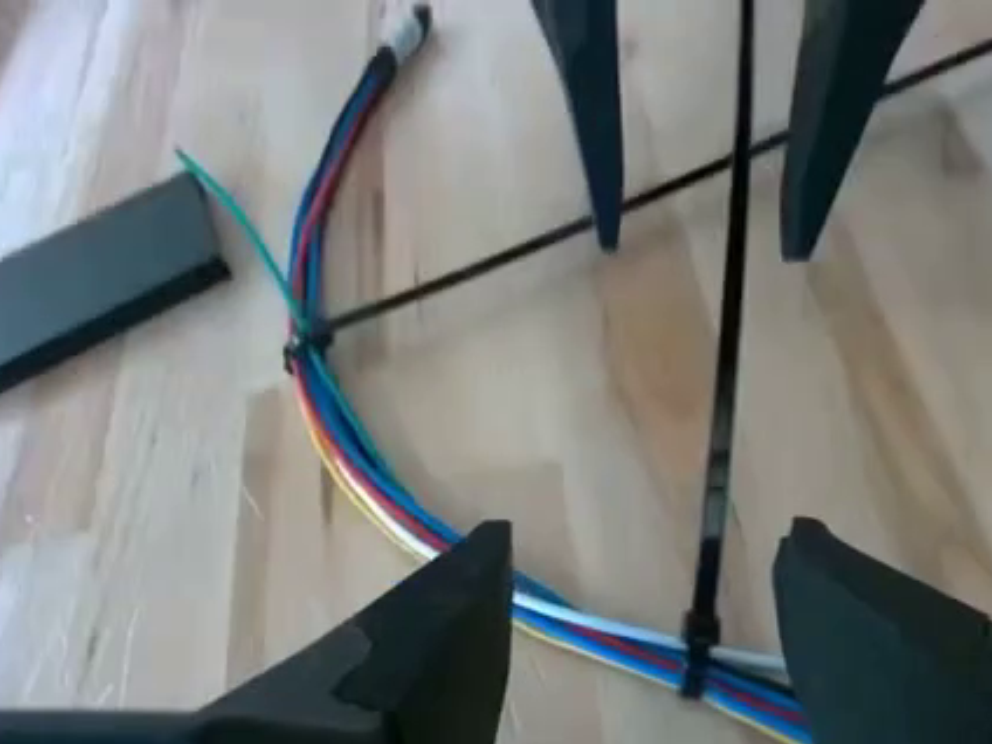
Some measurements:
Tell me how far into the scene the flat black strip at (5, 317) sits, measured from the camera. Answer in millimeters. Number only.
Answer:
247
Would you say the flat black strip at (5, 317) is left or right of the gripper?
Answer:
left
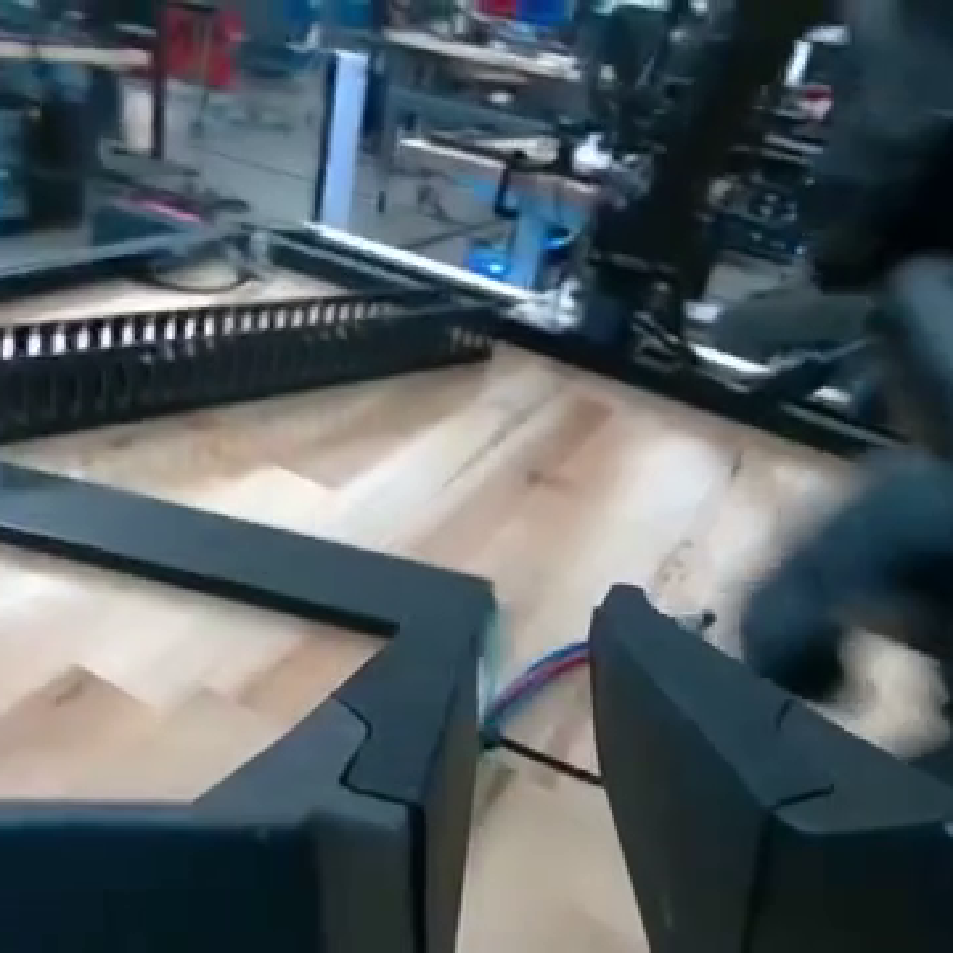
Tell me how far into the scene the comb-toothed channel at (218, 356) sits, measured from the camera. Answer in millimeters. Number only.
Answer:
521
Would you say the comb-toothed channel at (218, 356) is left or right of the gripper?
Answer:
left
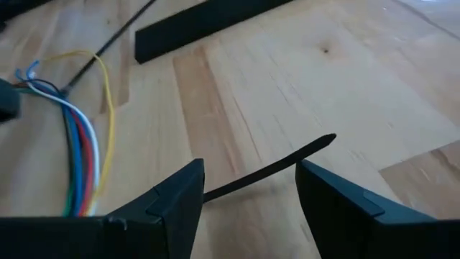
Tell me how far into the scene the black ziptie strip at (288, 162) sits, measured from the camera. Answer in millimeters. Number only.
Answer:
125
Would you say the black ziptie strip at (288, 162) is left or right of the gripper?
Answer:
right
